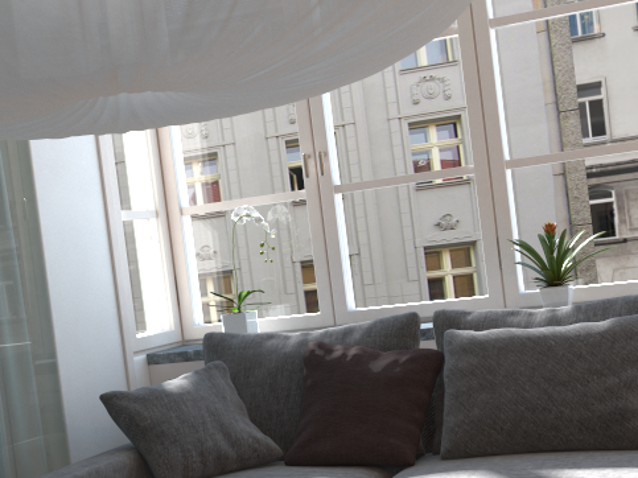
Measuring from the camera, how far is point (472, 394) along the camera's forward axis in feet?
11.9

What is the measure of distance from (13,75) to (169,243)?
3.03 meters

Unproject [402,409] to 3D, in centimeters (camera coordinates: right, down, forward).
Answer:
(26, 55, 371)

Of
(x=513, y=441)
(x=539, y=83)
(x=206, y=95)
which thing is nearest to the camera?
(x=206, y=95)

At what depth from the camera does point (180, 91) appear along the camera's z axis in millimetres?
2204

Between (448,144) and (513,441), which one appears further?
(448,144)

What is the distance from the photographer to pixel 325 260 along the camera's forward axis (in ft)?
15.4

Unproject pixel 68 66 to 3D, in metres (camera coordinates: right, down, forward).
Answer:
(-0.41, -0.28, 1.89)

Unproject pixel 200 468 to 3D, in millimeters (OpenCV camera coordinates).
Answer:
(-383, 738, 3719)

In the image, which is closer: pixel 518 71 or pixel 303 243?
pixel 518 71

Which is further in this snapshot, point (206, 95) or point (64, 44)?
point (206, 95)

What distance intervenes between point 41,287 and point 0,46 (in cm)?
230

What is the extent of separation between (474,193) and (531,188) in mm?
3008

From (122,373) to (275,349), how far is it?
2.28ft

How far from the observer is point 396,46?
88.9 inches

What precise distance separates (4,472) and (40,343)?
0.48 metres

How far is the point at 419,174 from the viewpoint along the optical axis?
455cm

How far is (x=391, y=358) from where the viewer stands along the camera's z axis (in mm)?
3835

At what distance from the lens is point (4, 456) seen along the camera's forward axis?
12.1ft

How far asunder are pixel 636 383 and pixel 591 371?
0.44ft

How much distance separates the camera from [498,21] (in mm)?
4437

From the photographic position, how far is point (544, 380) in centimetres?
356

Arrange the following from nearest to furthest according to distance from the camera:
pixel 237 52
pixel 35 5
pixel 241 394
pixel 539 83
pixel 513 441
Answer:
pixel 35 5 < pixel 237 52 < pixel 513 441 < pixel 241 394 < pixel 539 83
